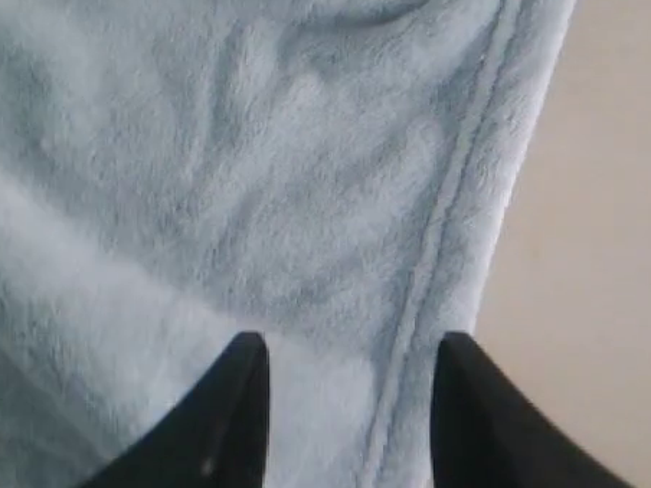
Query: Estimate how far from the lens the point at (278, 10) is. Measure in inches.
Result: ~9.5 inches
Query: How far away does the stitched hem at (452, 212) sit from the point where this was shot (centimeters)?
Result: ~23.7 centimeters
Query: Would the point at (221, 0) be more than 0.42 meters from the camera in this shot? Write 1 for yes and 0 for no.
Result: 0
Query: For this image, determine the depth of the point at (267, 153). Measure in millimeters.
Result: ~239 millimeters
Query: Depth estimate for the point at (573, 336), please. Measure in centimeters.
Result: ~23.5 centimeters
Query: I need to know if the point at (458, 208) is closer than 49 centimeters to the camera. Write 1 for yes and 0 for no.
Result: 1
